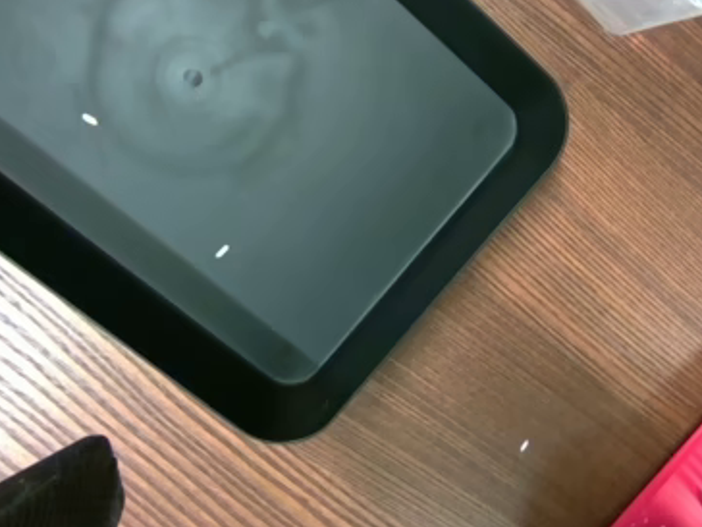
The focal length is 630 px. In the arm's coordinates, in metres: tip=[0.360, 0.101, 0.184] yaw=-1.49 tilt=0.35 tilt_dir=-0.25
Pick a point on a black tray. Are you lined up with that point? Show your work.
Black tray: at (278, 410)
Going straight down, the gripper lands at: (374, 268)
Error right in the image ~ -0.043 m
Error up in the image ~ -0.061 m
Image right, in the arm's axes = (cos(yaw), sin(yaw)) = (cos(-1.49), sin(-1.49)) = (0.081, -0.997)
Image up, in the arm's axes = (-sin(yaw), cos(yaw)) = (0.997, 0.081)
Move = error right * image right + error up * image up = -0.043 * (0.081, -0.997) + (-0.061) * (0.997, 0.081) = (-0.064, 0.038) m
New position = tip + move = (0.360, 0.101) + (-0.064, 0.038) = (0.296, 0.139) m
Distance to move = sqrt((-0.064)**2 + 0.038**2) = 0.074 m
Lined up (within 0.02 m)? 0.074 >= 0.02, so no
